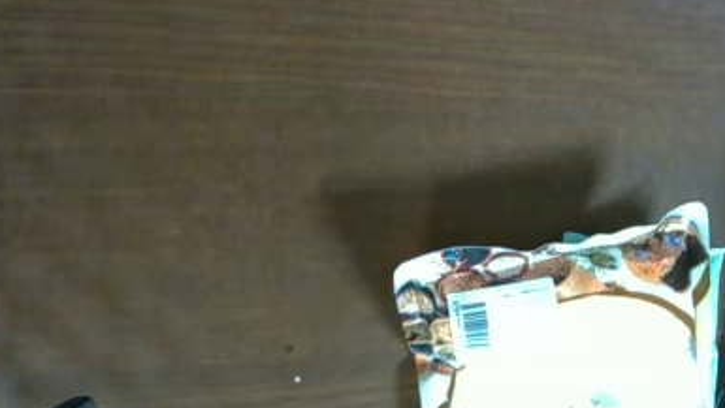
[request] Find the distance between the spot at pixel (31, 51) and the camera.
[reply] roughly 0.284 m
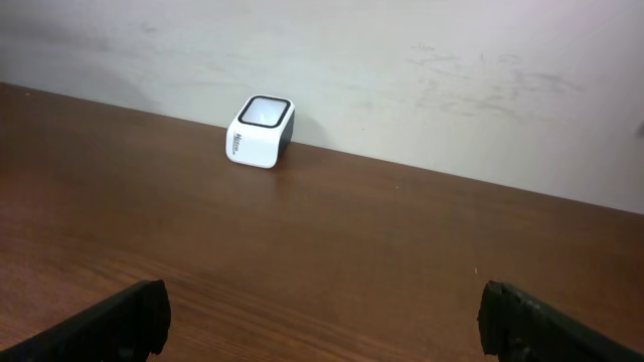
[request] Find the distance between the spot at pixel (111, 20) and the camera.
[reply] roughly 0.657 m
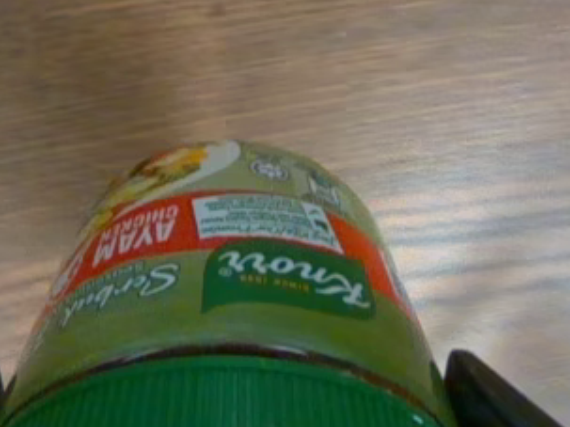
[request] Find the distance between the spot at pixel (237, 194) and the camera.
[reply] roughly 0.099 m
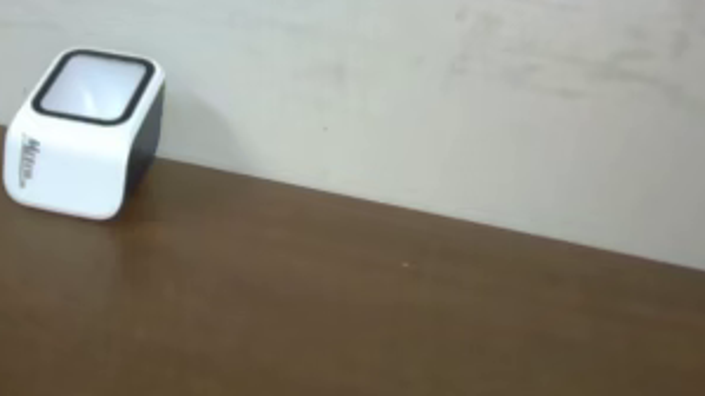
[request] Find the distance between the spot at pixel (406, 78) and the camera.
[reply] roughly 0.605 m
